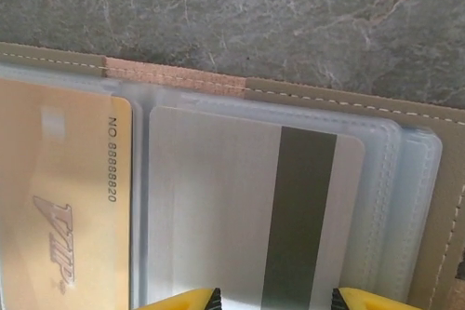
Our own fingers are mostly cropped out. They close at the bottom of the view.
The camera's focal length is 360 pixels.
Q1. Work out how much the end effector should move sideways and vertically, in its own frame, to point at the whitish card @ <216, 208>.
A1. left: 0.016 meters, up: 0.021 meters

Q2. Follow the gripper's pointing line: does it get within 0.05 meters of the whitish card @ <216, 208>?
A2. yes

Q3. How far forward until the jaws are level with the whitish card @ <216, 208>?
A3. 0.013 meters

